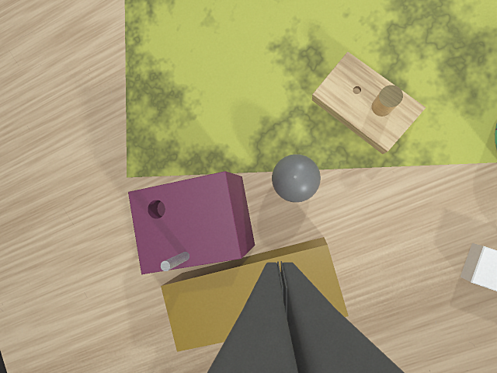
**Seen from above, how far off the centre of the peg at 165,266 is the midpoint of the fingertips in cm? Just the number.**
8

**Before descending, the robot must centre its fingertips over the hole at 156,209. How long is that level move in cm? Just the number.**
11

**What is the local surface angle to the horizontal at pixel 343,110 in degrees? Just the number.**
1

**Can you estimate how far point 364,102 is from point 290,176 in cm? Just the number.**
9

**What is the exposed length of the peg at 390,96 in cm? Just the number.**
3

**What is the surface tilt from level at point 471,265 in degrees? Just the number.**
90

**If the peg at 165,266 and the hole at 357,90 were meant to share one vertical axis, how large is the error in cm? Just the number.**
20

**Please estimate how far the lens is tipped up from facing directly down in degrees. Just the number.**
11

